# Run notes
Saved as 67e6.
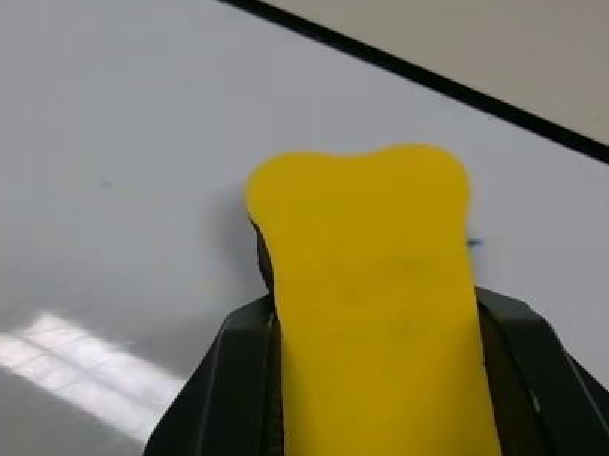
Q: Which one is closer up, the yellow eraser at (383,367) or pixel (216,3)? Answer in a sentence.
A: I'd say the yellow eraser at (383,367).
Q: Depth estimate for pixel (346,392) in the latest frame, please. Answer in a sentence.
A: The depth is 8.0 cm.
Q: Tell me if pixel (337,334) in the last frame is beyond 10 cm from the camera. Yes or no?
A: No
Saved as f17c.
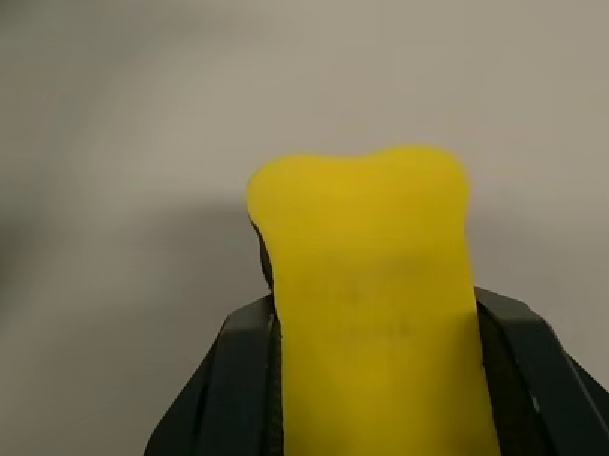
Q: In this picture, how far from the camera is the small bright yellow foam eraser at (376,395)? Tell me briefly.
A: About 7.9 cm from the camera.
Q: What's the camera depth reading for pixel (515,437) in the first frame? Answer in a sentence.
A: It's 7.0 cm away.
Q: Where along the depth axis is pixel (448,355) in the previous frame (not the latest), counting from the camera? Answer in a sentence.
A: It's roughly 8.2 cm from the lens.
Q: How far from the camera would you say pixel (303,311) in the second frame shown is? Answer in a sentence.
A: That's 8.6 cm.
